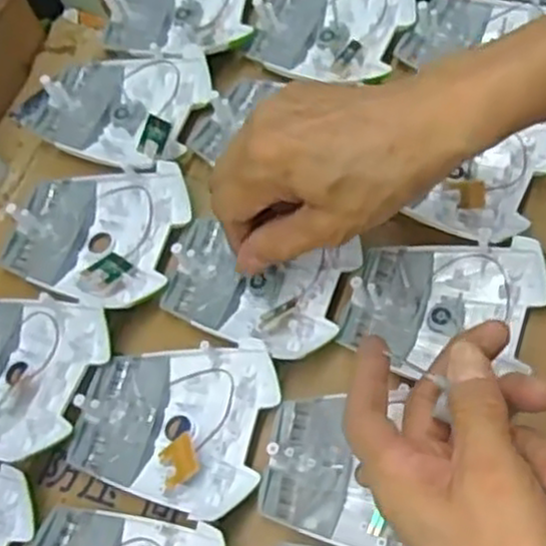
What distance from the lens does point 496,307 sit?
41.7cm

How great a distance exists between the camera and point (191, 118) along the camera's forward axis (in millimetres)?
530

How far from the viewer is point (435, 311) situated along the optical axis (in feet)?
1.38

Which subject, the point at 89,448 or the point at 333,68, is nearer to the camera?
the point at 89,448

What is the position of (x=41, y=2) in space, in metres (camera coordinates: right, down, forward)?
(-0.184, -0.213, 0.669)

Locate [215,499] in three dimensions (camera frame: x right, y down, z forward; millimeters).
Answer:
(-30, 121, 379)

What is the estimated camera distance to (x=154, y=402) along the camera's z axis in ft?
1.38

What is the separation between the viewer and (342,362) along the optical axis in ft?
1.36

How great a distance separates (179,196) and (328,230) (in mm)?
141

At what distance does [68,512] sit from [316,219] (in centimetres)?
20.6

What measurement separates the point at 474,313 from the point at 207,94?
227mm

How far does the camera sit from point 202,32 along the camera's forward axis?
0.55m

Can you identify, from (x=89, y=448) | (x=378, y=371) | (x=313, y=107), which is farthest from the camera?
(x=89, y=448)

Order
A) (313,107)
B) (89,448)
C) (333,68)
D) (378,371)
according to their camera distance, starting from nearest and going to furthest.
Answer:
(378,371), (313,107), (89,448), (333,68)

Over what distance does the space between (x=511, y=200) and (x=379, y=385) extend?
185 millimetres

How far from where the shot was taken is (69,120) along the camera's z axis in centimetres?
53.6

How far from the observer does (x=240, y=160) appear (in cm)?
37.3

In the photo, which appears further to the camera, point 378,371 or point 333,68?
point 333,68

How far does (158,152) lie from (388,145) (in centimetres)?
18.9

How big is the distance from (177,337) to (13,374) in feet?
0.32

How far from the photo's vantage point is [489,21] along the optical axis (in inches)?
20.55

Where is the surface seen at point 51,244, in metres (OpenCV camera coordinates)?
(-0.136, -0.014, 0.485)
